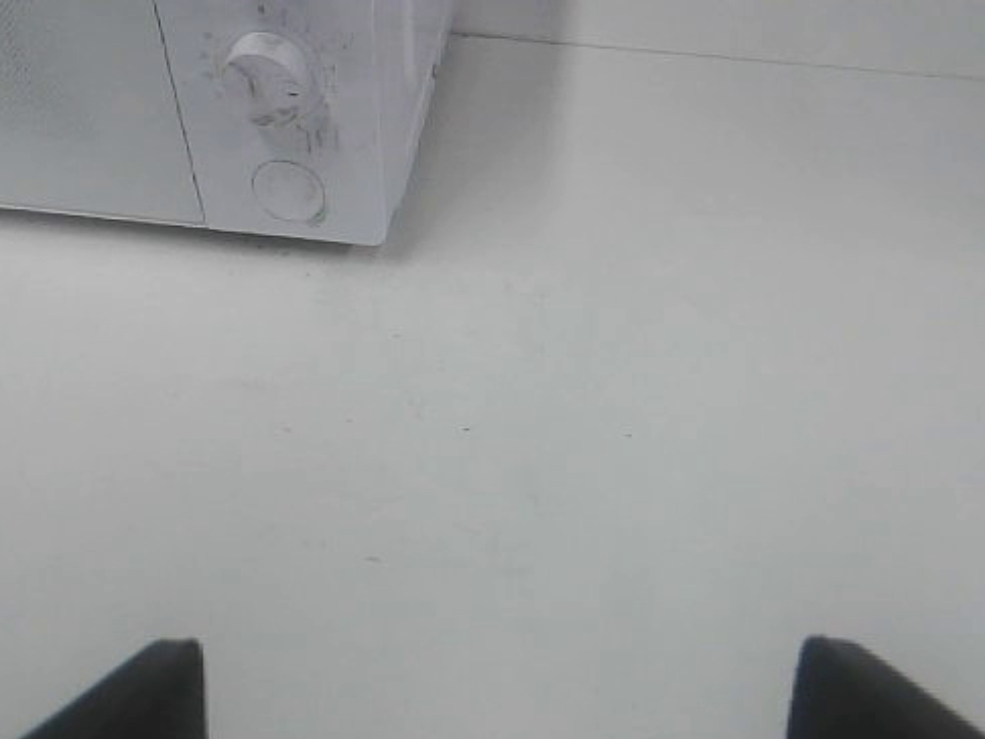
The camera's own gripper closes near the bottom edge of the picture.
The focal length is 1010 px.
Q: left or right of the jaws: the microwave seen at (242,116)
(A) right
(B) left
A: B
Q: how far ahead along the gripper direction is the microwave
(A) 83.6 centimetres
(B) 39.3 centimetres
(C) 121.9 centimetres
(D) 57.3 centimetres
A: B
